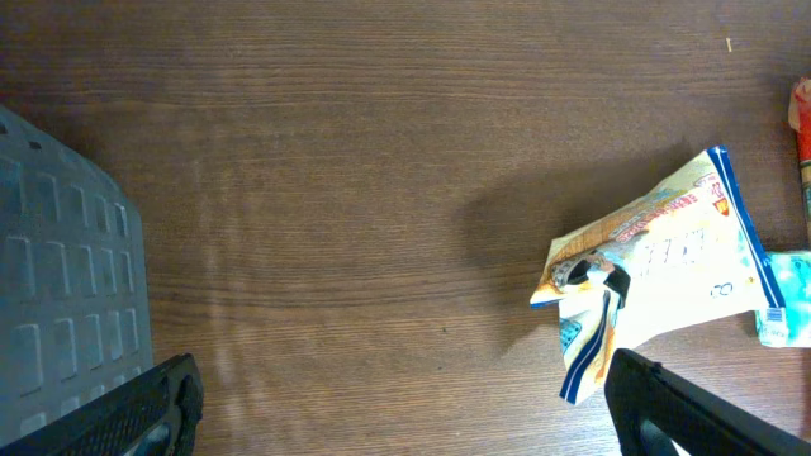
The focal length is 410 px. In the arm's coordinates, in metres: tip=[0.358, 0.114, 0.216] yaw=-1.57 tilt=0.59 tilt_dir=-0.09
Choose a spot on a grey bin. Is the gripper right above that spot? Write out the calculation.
Grey bin: pixel (74, 308)
Going straight down, the gripper lands at: (386, 311)
Offset right in the picture ≈ -0.166 m
Offset up in the picture ≈ 0.007 m
Picture right, in the arm's axes = (cos(yaw), sin(yaw)) = (cos(-1.57), sin(-1.57)) = (0.001, -1.000)
Picture up, in the arm's axes = (-sin(yaw), cos(yaw)) = (1.000, 0.001)
Move = offset right × picture right + offset up × picture up = -0.166 × (0.001, -1.000) + 0.007 × (1.000, 0.001) = (0.007, 0.166) m
New position = tip + move = (0.358, 0.114) + (0.007, 0.166) = (0.365, 0.280) m
Distance to move = √(0.007² + 0.166²) = 0.166 m
Lined up (within 0.02 m)? 0.166 ≥ 0.02, so no
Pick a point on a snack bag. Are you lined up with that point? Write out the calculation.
Snack bag: pixel (660, 270)
Going straight down, the gripper lands at: (386, 311)
Offset right in the picture ≈ 0.199 m
Offset up in the picture ≈ 0.033 m
Picture right, in the arm's axes = (cos(yaw), sin(yaw)) = (cos(-1.57), sin(-1.57)) = (0.001, -1.000)
Picture up, in the arm's axes = (-sin(yaw), cos(yaw)) = (1.000, 0.001)
Move = offset right × picture right + offset up × picture up = 0.199 × (0.001, -1.000) + 0.033 × (1.000, 0.001) = (0.033, -0.199) m
New position = tip + move = (0.358, 0.114) + (0.033, -0.199) = (0.391, -0.085) m
Distance to move = √(0.033² + (-0.199)²) = 0.202 m
Lined up (within 0.02 m)? 0.202 ≥ 0.02, so no
